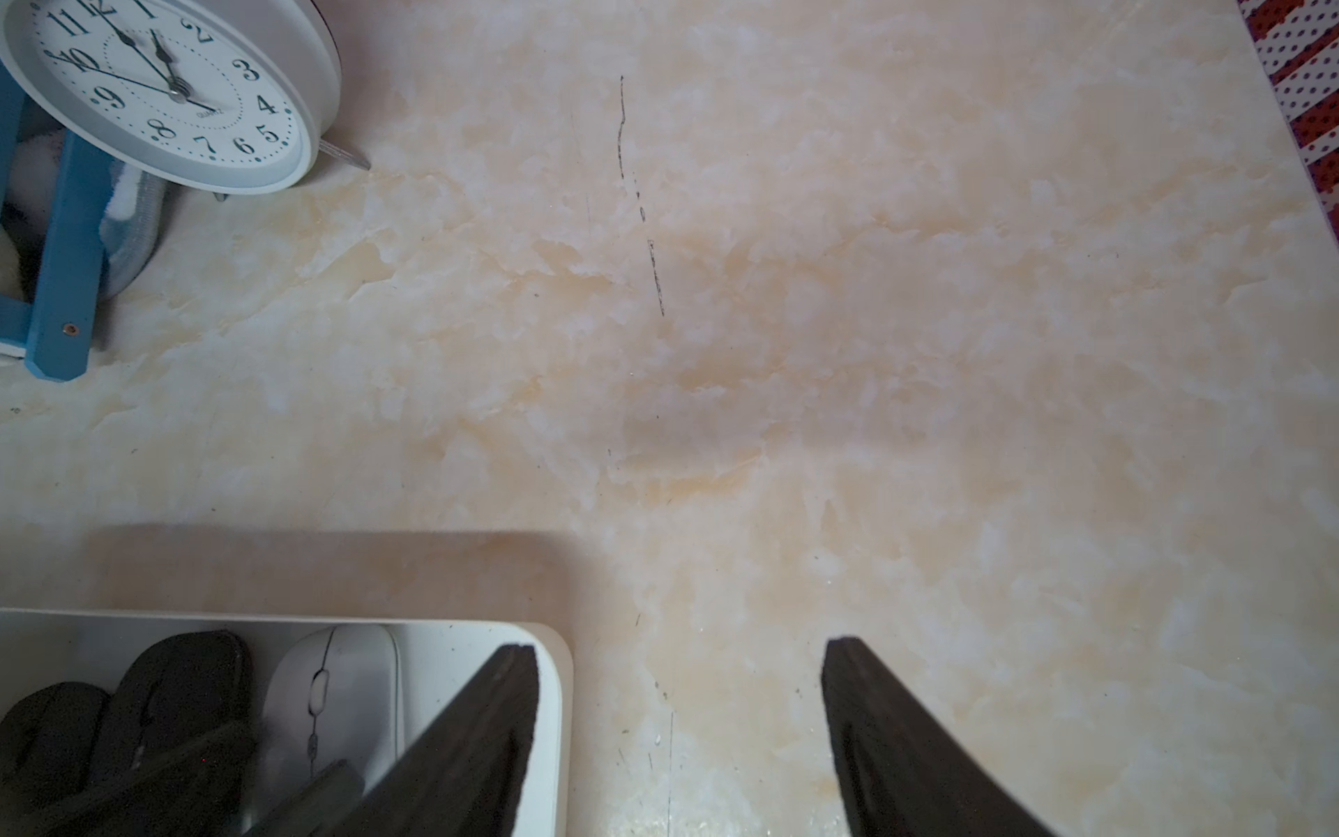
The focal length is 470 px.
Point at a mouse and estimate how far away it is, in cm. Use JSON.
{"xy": [332, 713], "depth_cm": 19.5}
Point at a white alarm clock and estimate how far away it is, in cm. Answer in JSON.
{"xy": [197, 88], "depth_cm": 22.0}
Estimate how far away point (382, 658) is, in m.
0.206
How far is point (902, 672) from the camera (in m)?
0.211
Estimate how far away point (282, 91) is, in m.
0.216
